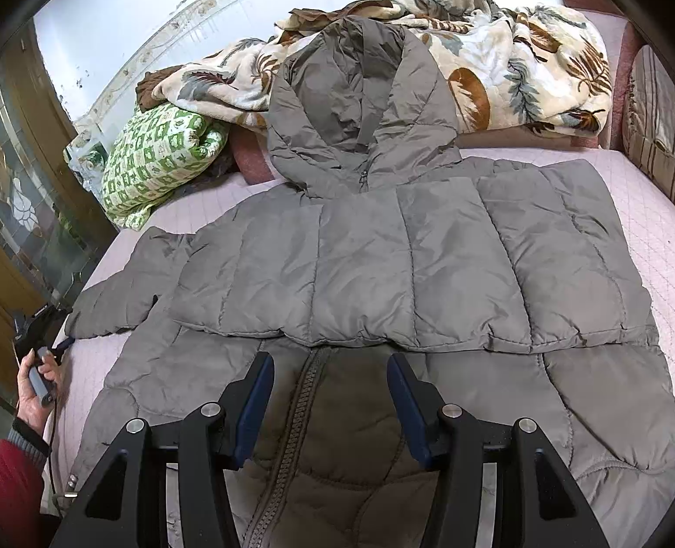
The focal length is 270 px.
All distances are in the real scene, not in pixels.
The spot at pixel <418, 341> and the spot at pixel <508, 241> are 100 millimeters apart.
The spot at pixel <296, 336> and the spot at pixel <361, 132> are 314 millimeters apart.
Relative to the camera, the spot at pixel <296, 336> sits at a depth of 176 millimeters.
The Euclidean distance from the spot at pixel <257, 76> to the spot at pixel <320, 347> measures 489 millimeters.
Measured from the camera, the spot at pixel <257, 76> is 384 millimeters away.
